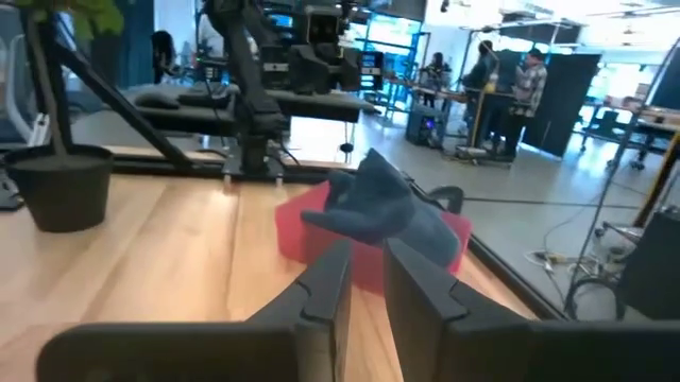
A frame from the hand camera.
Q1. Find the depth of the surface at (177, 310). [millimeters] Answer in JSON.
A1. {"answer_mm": 369}

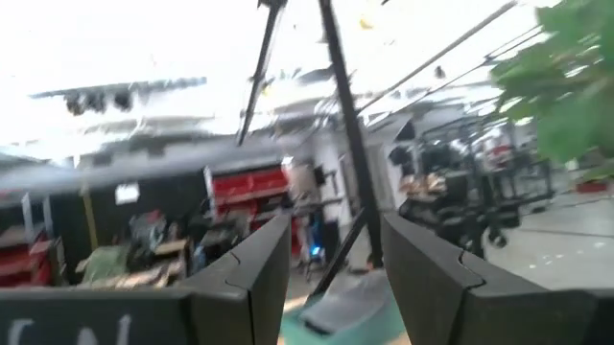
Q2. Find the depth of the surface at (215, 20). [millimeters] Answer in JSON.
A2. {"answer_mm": 3174}

